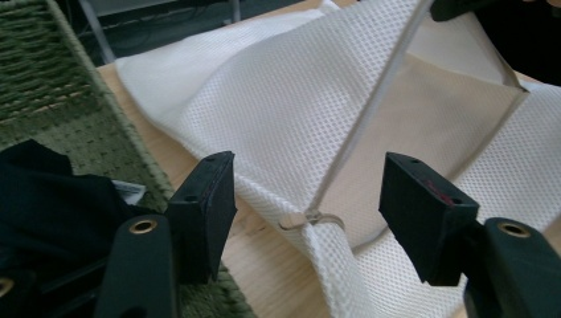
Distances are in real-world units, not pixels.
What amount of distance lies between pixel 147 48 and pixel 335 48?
5.686ft

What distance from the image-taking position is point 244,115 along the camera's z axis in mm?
245

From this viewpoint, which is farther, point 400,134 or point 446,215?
point 400,134

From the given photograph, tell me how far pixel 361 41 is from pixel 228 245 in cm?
19.1

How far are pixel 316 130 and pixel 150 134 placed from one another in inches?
8.39

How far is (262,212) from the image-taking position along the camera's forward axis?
21.2 centimetres

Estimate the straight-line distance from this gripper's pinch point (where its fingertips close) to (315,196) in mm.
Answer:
81

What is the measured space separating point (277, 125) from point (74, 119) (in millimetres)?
260

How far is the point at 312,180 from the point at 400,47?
108 mm

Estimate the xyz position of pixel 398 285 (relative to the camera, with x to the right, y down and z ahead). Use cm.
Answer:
(9.5, 10.2, 23.0)

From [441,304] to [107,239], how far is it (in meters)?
0.249

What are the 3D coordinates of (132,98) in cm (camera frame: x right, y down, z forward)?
(-18.7, -7.7, 36.1)

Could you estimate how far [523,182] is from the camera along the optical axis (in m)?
0.297

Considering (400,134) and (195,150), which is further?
(400,134)

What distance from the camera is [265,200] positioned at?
20.8 cm

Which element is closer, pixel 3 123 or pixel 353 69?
pixel 353 69

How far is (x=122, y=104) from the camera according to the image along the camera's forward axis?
36.0cm

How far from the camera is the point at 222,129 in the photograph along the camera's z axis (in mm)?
252

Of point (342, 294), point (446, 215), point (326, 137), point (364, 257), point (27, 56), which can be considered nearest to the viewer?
point (446, 215)

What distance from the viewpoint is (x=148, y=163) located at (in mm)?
154

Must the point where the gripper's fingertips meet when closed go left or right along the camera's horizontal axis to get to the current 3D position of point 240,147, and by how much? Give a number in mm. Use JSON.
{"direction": "left", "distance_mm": 43}

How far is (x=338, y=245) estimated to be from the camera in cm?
17.9

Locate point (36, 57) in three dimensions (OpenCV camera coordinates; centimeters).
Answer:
(-25.8, -10.7, 30.1)

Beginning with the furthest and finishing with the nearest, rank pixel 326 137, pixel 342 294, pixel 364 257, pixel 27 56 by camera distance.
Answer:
1. pixel 27 56
2. pixel 364 257
3. pixel 326 137
4. pixel 342 294

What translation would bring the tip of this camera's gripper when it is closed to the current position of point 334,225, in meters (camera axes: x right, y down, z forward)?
(0.025, 0.035, 0.070)

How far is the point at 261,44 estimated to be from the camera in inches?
10.51

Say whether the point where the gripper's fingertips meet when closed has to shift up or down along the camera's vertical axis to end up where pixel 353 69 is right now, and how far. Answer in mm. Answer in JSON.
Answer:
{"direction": "up", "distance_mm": 71}
